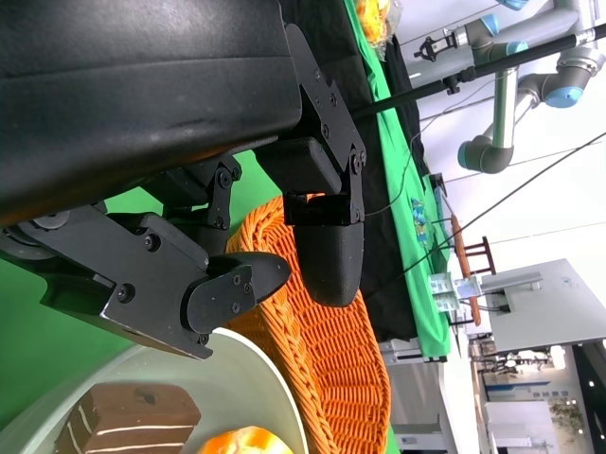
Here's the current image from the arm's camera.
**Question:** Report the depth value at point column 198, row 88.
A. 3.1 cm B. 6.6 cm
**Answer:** B.

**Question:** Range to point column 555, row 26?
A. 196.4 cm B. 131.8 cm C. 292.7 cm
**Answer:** B.

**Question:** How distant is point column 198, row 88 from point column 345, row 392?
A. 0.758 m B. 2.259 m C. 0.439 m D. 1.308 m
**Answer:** C.

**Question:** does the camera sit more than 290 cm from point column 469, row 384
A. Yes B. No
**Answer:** B.

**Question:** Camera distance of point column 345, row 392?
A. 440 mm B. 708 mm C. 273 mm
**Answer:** A.

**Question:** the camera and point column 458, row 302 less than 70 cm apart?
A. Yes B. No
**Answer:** B.

